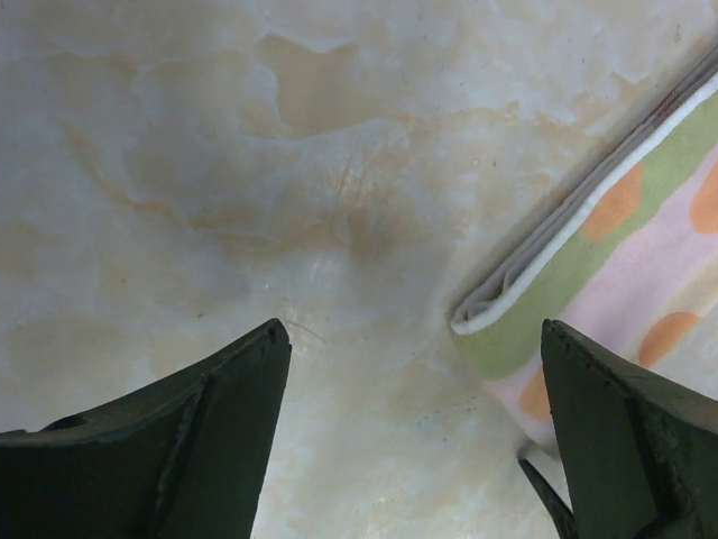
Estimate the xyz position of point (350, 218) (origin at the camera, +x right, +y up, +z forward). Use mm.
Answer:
(-2, 18, 172)

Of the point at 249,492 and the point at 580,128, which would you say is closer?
the point at 249,492

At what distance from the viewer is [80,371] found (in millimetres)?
154

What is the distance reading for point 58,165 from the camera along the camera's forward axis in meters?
0.135

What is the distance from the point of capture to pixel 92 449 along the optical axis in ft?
0.205

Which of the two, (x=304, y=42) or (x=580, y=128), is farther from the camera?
(x=580, y=128)

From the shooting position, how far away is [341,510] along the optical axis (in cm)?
21.8

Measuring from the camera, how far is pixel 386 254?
0.600 ft

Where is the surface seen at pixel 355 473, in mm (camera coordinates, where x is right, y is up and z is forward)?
(-1, -89, 214)

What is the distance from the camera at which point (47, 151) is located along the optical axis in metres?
0.133

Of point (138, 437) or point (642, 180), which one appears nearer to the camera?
point (138, 437)

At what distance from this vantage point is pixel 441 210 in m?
0.186

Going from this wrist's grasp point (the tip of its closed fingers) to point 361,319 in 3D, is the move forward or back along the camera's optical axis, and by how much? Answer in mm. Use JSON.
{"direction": "forward", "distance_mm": 40}

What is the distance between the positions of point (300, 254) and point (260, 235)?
0.015 meters

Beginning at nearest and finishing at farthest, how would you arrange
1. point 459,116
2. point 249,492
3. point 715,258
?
point 249,492 → point 459,116 → point 715,258

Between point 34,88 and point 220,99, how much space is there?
0.142 ft

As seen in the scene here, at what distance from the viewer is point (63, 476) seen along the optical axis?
5.8 centimetres

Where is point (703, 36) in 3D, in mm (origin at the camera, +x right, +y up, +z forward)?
(166, 113, 214)

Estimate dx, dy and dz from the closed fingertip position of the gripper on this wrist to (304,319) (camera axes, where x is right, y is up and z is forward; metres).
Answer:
(-0.036, 0.001, 0.030)

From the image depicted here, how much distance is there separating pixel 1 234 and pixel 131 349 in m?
0.046

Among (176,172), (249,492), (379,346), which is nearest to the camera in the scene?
(249,492)

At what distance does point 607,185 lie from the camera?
0.662 ft

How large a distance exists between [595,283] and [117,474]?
218 millimetres

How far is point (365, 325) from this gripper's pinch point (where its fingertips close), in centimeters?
4.4

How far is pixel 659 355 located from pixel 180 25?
28.3cm

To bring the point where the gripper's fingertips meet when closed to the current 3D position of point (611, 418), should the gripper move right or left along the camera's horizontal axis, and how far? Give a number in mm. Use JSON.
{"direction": "right", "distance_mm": 33}

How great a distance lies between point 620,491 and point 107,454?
8.7 centimetres
